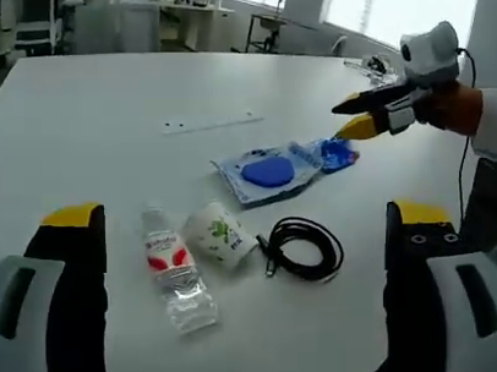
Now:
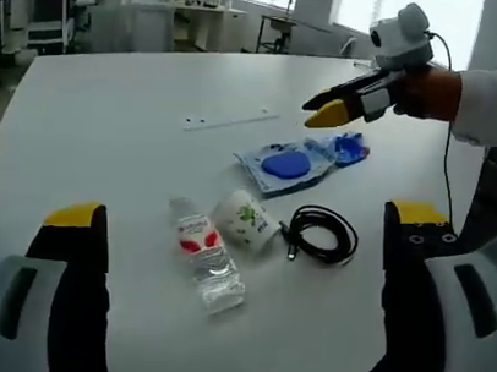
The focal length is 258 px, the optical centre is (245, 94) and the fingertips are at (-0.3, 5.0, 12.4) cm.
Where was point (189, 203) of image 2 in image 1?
[160, 217]
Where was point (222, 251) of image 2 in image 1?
[191, 270]
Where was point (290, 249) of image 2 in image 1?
[269, 265]
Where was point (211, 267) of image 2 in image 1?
[177, 287]
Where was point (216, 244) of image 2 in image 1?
[184, 262]
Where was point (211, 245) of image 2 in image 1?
[179, 263]
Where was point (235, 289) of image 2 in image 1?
[206, 310]
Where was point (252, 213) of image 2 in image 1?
[226, 228]
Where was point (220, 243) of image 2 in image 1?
[190, 261]
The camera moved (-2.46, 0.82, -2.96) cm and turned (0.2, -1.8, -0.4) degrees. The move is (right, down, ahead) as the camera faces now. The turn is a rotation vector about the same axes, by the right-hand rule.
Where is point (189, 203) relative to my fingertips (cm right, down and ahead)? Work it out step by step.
In image 1: (160, 217)
Lens distortion: too large to triangulate
Depth: about 32.8 cm
Right of the camera: about -7.8 cm
Down from the camera: about 15.1 cm
Offset = (right, down, depth) - fingertips = (-7.8, 15.1, 32.8) - (-0.3, 5.0, 12.4) = (-7.5, 10.1, 20.4) cm
If I closed now, would that point be between the fingertips? no
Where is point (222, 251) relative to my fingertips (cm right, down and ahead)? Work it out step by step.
In image 1: (191, 270)
Lens distortion: too large to triangulate
Depth: about 25.4 cm
Right of the camera: about -2.7 cm
Down from the camera: about 17.9 cm
Offset = (right, down, depth) - fingertips = (-2.7, 17.9, 25.4) - (-0.3, 5.0, 12.4) = (-2.4, 12.9, 13.0) cm
If I closed now, would that point be between the fingertips? no
